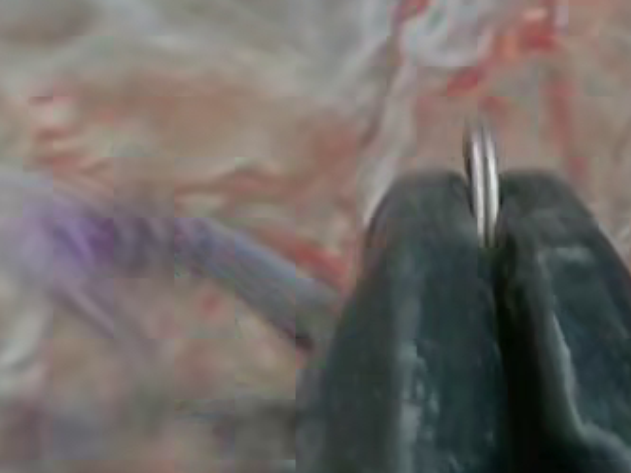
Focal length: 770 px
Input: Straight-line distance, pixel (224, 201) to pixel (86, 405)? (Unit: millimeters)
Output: Close to 187 mm.
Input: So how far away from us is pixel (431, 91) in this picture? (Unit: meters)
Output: That's 0.628 m.
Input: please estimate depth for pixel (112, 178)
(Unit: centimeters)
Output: Depth: 54.7 cm.
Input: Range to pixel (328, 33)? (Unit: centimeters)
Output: It's about 56.6 cm away.
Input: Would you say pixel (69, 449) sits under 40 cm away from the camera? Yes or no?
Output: no
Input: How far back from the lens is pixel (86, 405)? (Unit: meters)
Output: Maybe 0.616 m.
